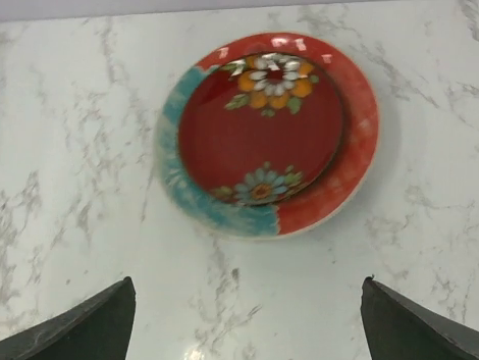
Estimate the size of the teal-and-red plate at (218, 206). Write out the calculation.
Actual size ≈ 21.2 cm
Edge pixels: (155, 135), (377, 135)
Size in the image = 377 - 155 = 222 px
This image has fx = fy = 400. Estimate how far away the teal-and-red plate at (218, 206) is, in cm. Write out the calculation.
Distance = focal length * actual size / size in the image = 400 * 21.2 / 222 = 38.2 cm
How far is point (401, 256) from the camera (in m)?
0.362
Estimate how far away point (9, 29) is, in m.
0.543
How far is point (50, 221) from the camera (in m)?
0.449
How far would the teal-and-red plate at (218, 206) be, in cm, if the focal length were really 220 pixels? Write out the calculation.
Distance = focal length * actual size / size in the image = 220 * 21.2 / 222 = 21.0 cm
